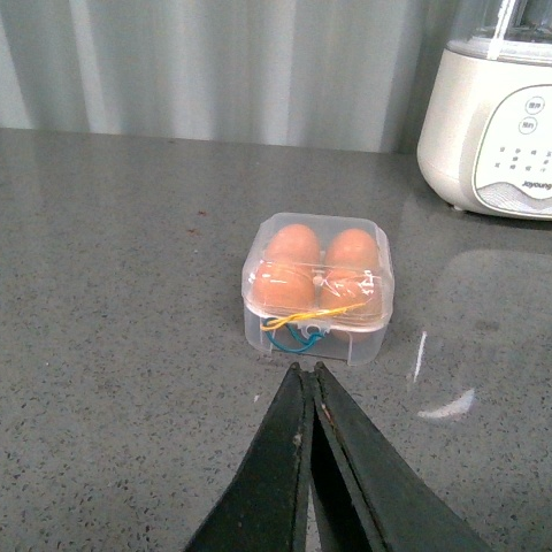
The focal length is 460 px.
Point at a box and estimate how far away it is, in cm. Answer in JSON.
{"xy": [317, 273], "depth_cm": 30.2}
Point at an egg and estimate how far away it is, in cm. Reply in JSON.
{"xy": [353, 250], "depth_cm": 32.2}
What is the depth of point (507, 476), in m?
0.237
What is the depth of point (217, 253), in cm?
42.3
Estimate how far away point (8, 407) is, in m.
0.260
